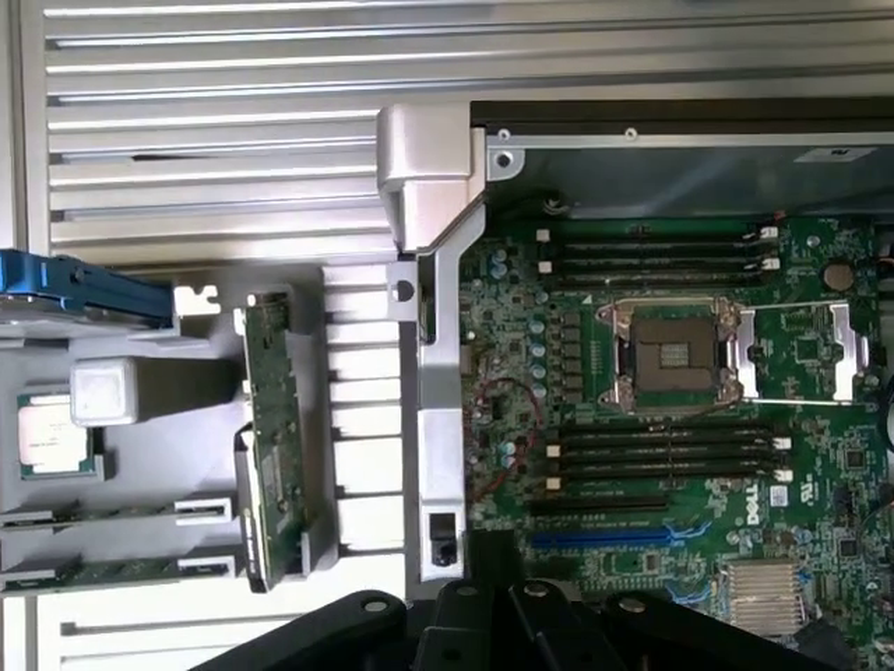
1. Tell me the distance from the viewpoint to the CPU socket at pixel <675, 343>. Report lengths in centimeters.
~36.2 centimeters
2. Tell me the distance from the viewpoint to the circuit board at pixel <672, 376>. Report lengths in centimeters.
~36.1 centimeters
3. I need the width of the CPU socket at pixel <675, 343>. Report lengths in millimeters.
~78 millimeters
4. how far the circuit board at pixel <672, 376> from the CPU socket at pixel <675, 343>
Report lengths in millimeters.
~22 millimeters
